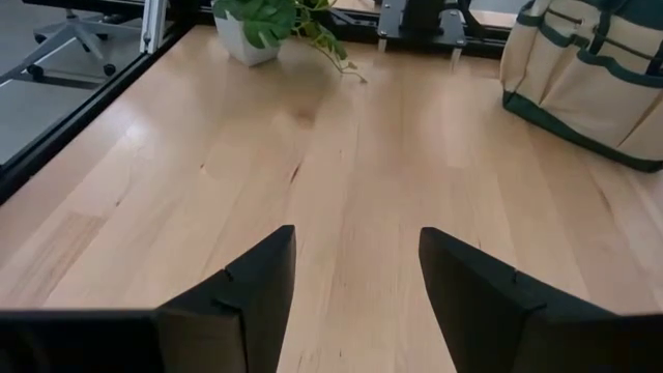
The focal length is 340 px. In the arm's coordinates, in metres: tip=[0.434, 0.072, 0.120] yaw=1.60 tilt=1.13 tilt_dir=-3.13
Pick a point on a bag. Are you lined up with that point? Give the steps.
Bag: at (583, 57)
Where the gripper would land if lowered vertically: (342, 365)
Gap right in the image ≈ 0.224 m
Gap up in the image ≈ 0.234 m
Image right, in the arm's axes = (cos(yaw), sin(yaw)) = (cos(1.60), sin(1.60)) = (-0.029, 1.000)
Image up, in the arm's axes = (-sin(yaw), cos(yaw)) = (-1.000, -0.029)
Move = gap right · image right + gap up · image up = 0.224 · (-0.029, 1.000) + 0.234 · (-1.000, -0.029) = (-0.240, 0.217) m
Target = tip + move = (0.434, 0.072) + (-0.240, 0.217) = (0.194, 0.289) m
Length of the move = √((-0.240)² + 0.217²) = 0.324 m
Lined up (within 0.02 m)? 0.324 ≥ 0.02, so no
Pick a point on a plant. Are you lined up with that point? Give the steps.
Plant: at (267, 16)
Where the gripper would land if lowered vertically: (342, 365)
Gap right in the image ≈ -0.074 m
Gap up in the image ≈ 0.302 m
Image right, in the arm's axes = (cos(yaw), sin(yaw)) = (cos(1.60), sin(1.60)) = (-0.029, 1.000)
Image up, in the arm's axes = (-sin(yaw), cos(yaw)) = (-1.000, -0.029)
Move = gap right · image right + gap up · image up = -0.074 · (-0.029, 1.000) + 0.302 · (-1.000, -0.029) = (-0.300, -0.083) m
Target = tip + move = (0.434, 0.072) + (-0.300, -0.083) = (0.134, -0.011) m
Length of the move = √((-0.300)² + (-0.083)²) = 0.311 m
Lined up (within 0.02 m)? 0.311 ≥ 0.02, so no
